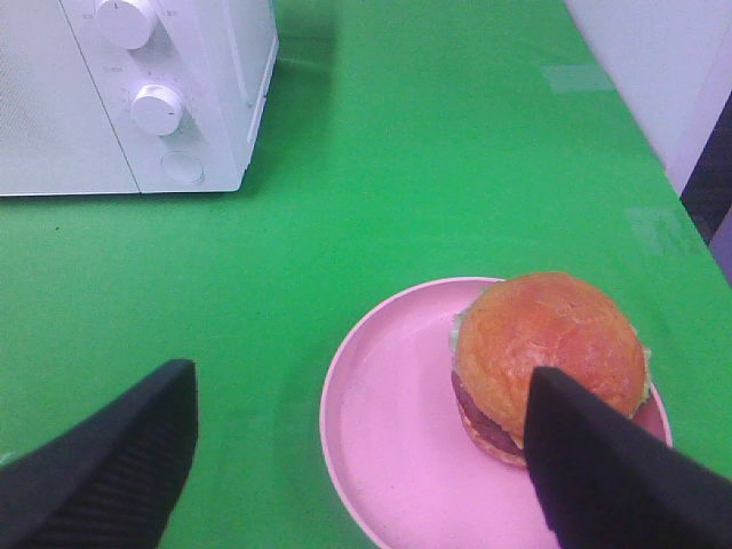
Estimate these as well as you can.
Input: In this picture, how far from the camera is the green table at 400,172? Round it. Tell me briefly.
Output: 55 centimetres.
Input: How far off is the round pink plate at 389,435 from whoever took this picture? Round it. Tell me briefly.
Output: It's roughly 37 centimetres from the lens.
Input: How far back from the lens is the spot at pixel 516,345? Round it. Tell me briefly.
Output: Looks like 30 centimetres.
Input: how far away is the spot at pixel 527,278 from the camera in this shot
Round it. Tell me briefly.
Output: Approximately 33 centimetres.
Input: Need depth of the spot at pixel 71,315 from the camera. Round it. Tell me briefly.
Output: Its depth is about 45 centimetres.
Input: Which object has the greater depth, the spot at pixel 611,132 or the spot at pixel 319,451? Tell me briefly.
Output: The spot at pixel 611,132 sits farther back.
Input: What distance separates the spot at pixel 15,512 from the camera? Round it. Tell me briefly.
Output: About 6 centimetres.
